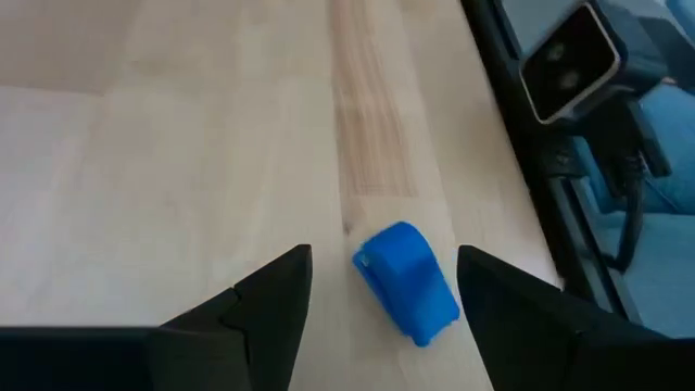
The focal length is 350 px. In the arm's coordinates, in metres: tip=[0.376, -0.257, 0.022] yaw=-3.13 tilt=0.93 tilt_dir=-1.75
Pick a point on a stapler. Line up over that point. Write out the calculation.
Stapler: at (405, 285)
Where the gripper would land: (361, 286)
Offset right in the picture ≈ 0.011 m
Offset up in the picture ≈ -0.004 m
Picture right, in the arm's axes = (cos(yaw), sin(yaw)) = (cos(-3.13), sin(-3.13)) = (-1.000, -0.012)
Picture up, in the arm's axes = (-sin(yaw), cos(yaw)) = (0.012, -1.000)
Move = offset right * picture right + offset up * picture up = 0.011 * (-1.000, -0.012) + (-0.004) * (0.012, -1.000) = (-0.011, 0.004) m
New position = tip + move = (0.376, -0.257) + (-0.011, 0.004) = (0.365, -0.253) m
Distance to move = sqrt((-0.011)^2 + 0.004^2) = 0.012 m
Lined up before moving (within 0.02 m)? 0.012 < 0.02, so yes
